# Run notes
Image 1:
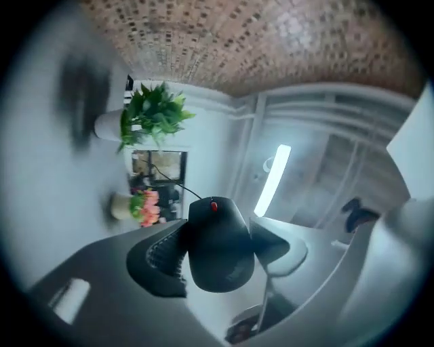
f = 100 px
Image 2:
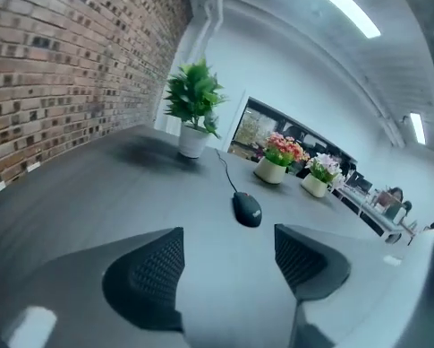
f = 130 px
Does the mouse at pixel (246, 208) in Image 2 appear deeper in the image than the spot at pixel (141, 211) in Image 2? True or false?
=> true
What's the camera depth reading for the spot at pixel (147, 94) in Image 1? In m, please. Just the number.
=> 0.20
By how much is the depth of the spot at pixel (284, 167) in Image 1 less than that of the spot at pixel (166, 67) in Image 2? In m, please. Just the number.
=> 0.42
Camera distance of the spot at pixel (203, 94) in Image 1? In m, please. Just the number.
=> 1.89
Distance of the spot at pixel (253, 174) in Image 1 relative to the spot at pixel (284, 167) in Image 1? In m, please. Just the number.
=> 1.33
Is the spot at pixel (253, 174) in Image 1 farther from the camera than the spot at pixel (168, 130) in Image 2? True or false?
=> true
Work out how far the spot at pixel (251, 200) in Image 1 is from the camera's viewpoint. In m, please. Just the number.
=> 2.58
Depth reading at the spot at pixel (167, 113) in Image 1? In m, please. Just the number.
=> 0.23
